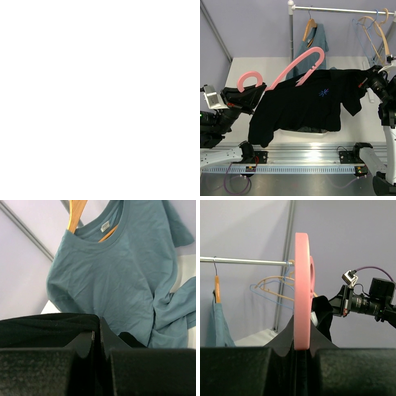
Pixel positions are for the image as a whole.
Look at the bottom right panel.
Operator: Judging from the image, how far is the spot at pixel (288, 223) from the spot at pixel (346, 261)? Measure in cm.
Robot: About 45.0 centimetres.
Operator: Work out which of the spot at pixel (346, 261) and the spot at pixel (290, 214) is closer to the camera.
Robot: The spot at pixel (346, 261).
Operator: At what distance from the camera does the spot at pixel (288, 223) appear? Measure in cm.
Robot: About 100.3 centimetres.
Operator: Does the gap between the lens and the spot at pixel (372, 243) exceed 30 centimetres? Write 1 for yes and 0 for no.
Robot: 1
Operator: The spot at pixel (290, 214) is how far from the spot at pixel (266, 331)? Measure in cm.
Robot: About 78.2 centimetres.
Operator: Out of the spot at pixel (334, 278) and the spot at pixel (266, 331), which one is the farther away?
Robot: The spot at pixel (266, 331).
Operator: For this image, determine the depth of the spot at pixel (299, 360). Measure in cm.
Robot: About 7.9 centimetres.
